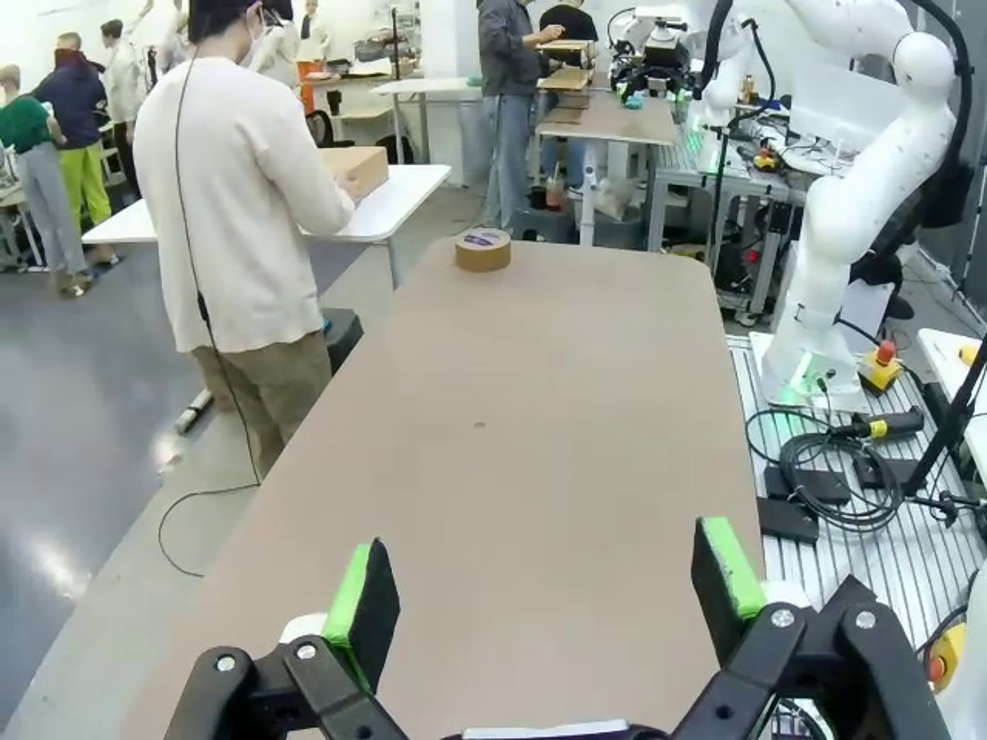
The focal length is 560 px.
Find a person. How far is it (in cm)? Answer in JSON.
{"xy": [249, 216], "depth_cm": 98.7}
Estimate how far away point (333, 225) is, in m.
1.08
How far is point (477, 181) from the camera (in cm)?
383.0
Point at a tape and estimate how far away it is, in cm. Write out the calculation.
Location: (481, 248)
Edges: (455, 250), (509, 250)
Apparent size = 509 - 455 = 54 px
Real size ~ 10.4 cm
Distance = focal length * real size / apparent size = 560 * 10.4 / 54 = 107.9 cm
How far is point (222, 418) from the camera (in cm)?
210.7
